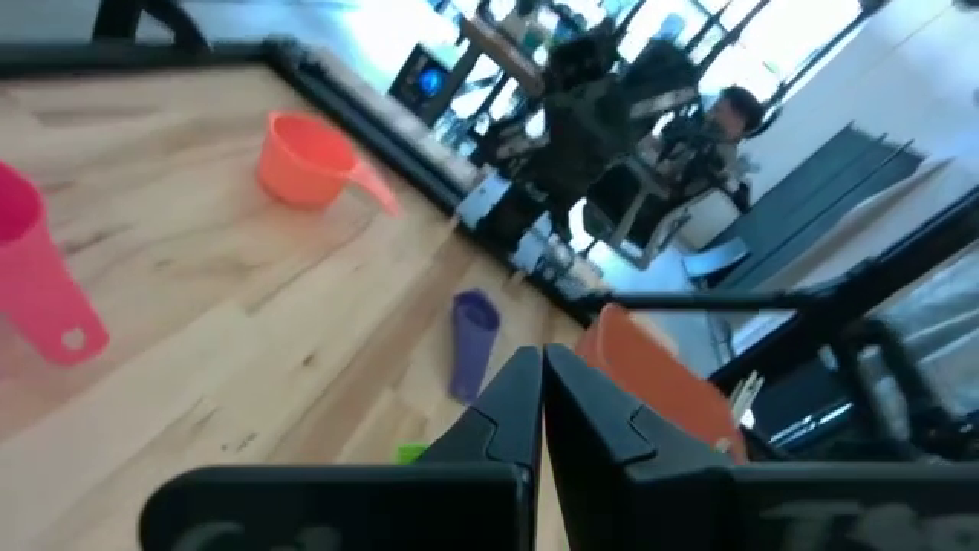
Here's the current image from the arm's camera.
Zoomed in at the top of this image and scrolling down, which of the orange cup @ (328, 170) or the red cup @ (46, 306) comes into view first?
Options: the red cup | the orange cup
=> the orange cup
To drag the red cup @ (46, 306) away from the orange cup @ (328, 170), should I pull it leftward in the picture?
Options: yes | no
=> yes
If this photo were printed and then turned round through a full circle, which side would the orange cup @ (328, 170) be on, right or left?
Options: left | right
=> left
